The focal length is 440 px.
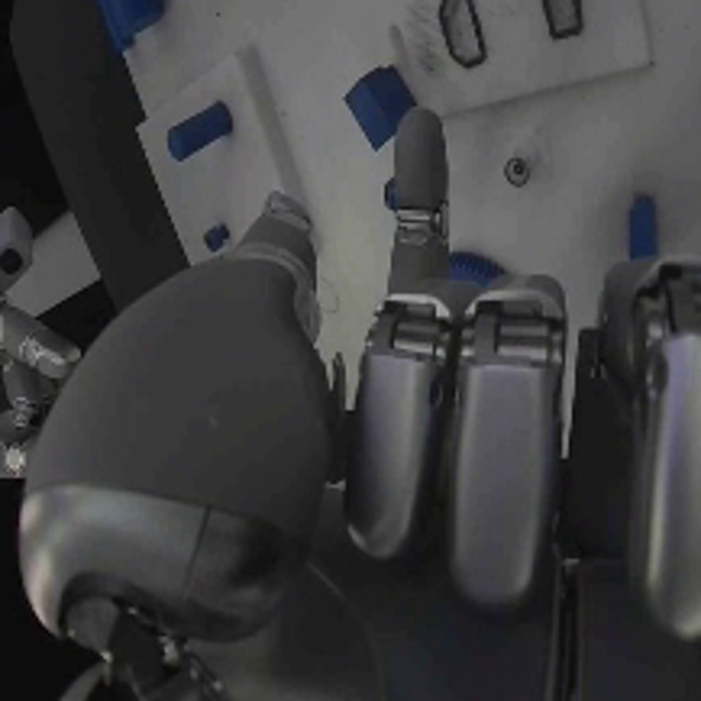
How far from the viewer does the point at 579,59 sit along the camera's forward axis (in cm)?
12.0

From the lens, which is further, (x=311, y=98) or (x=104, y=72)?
(x=104, y=72)

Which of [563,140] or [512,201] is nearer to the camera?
[563,140]

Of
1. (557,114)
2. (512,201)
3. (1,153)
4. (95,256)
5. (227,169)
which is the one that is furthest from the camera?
(1,153)

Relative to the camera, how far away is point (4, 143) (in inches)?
35.19

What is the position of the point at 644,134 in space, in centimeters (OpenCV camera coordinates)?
(10.4, -5.5, 12.6)

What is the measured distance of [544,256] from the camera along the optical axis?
0.573ft

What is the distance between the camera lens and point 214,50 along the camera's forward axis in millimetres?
222

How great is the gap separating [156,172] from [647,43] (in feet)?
1.04

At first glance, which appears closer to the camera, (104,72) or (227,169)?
(227,169)

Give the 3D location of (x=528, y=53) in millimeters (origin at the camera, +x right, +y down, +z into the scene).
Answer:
(62, -79, 129)

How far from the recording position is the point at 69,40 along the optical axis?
0.33m

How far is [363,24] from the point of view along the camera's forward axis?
0.16 metres

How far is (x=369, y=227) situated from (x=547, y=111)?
10.6cm

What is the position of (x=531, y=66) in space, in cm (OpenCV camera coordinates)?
(6.4, -7.5, 13.0)

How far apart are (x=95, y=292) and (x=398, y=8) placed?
106.7cm

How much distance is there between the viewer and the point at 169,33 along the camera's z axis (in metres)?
0.24

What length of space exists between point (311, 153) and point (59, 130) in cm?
42.9

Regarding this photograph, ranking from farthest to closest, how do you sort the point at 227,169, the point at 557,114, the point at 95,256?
the point at 95,256 > the point at 227,169 > the point at 557,114

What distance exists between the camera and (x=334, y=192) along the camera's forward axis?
0.23 m

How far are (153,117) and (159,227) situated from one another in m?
0.12

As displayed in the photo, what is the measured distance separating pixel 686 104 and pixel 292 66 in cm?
17.5

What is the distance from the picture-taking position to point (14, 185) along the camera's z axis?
93.1cm
